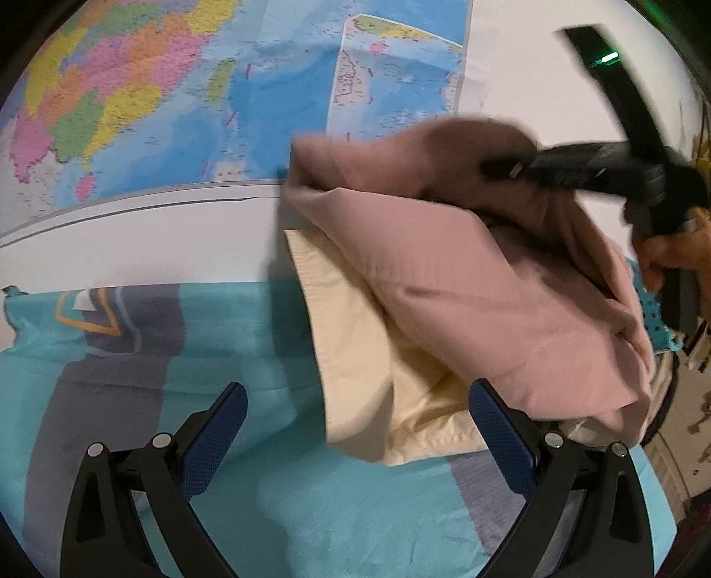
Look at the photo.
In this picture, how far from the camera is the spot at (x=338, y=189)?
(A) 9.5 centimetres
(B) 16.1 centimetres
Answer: (B) 16.1 centimetres
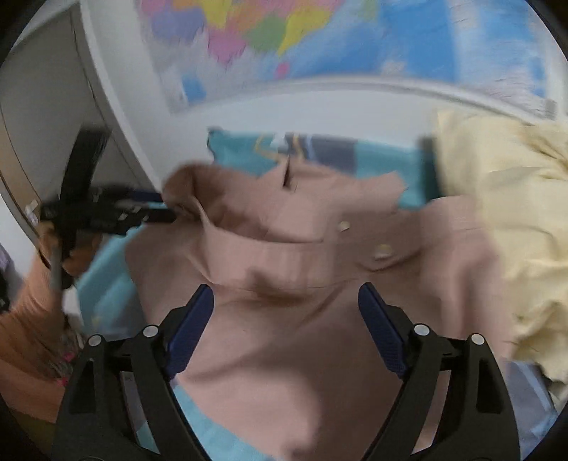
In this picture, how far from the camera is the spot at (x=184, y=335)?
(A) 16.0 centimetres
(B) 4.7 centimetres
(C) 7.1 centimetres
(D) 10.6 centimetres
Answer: (C) 7.1 centimetres
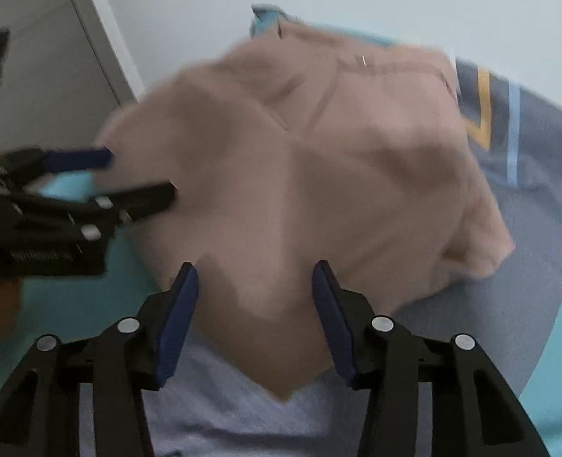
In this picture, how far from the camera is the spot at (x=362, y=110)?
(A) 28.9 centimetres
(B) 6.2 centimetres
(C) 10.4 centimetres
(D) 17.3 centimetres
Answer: (D) 17.3 centimetres
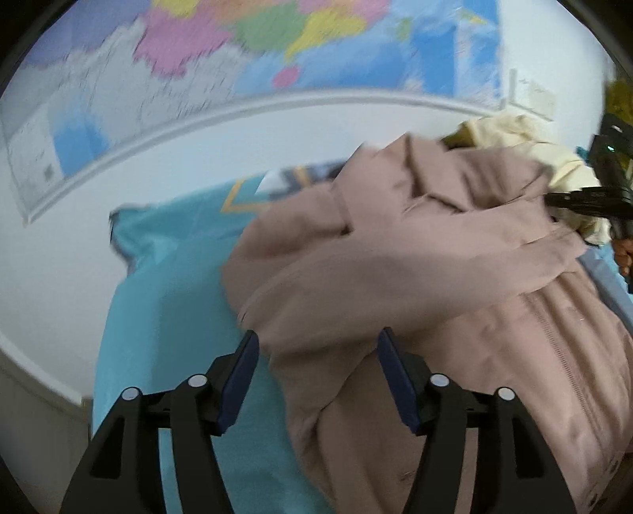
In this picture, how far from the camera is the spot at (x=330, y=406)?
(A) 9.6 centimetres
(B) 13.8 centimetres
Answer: (B) 13.8 centimetres
